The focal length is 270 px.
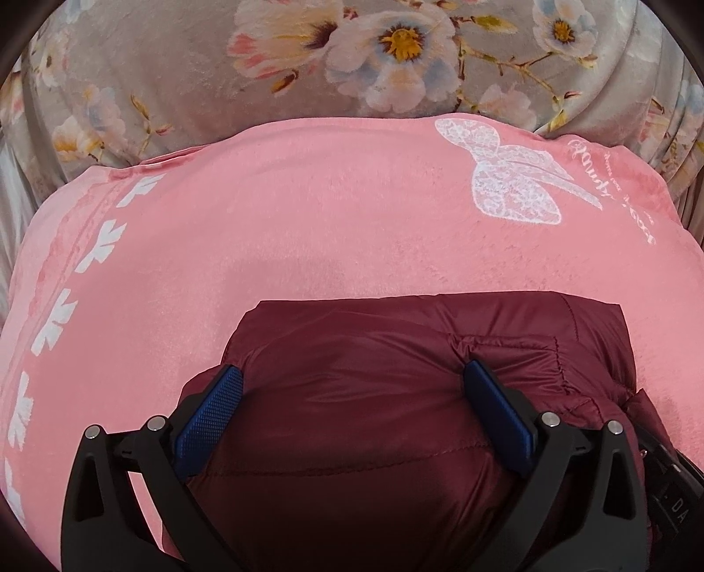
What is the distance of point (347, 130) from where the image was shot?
34.5 cm

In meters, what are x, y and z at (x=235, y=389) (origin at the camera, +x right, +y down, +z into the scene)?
(-0.052, 0.046, 0.106)

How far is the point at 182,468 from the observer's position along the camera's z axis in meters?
0.056

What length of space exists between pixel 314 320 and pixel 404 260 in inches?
3.43

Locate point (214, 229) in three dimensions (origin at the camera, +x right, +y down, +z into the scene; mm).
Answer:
(-142, -57, 252)

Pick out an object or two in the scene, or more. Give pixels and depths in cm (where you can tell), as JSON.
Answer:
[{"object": "grey floral cover", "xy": [308, 52]}, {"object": "pink blanket", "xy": [308, 229], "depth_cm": 23.2}, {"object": "maroon puffer jacket", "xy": [395, 395], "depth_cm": 11.4}]

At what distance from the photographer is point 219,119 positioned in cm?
36.6

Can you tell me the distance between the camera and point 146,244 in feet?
0.851

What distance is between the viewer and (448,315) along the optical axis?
13.8cm

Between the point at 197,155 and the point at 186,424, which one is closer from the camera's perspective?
the point at 186,424

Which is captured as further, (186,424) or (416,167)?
(416,167)

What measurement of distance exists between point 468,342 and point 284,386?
0.306ft

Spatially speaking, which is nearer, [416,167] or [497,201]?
[497,201]

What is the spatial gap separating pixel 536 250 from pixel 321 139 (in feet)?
0.968

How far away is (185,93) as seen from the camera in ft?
0.988

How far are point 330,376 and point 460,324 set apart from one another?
7.2 centimetres

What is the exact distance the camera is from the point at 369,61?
306 mm

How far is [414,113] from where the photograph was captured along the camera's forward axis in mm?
391
